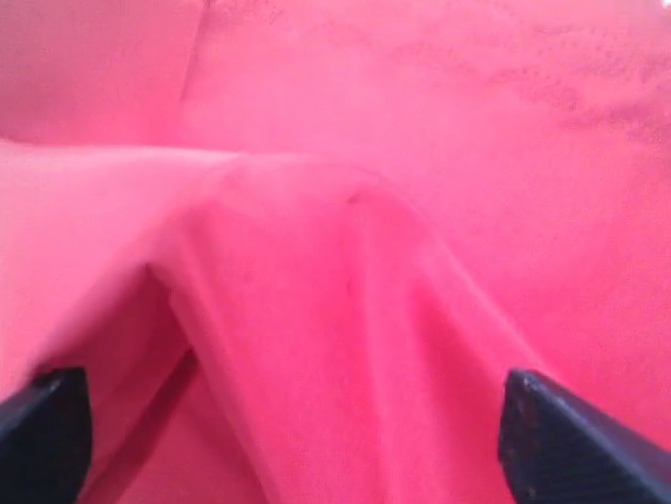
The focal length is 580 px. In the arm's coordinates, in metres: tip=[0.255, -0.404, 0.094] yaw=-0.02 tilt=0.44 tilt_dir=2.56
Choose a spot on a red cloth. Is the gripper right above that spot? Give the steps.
Red cloth: at (411, 202)
Where the gripper would land: (403, 306)
Offset right in the image ≈ 0.001 m
Offset up in the image ≈ 0.039 m
Image right, in the arm's axes = (cos(yaw), sin(yaw)) = (cos(-0.02), sin(-0.02)) = (1.000, -0.020)
Image up, in the arm's axes = (-sin(yaw), cos(yaw)) = (0.020, 1.000)
Move = offset right * image right + offset up * image up = 0.001 * (1.000, -0.020) + 0.039 * (0.020, 1.000) = (0.002, 0.039) m
New position = tip + move = (0.255, -0.404) + (0.002, 0.039) = (0.257, -0.365) m
Distance to move = sqrt(0.002^2 + 0.039^2) = 0.039 m
Lined up (within 0.02 m)? 0.039 >= 0.02, so no
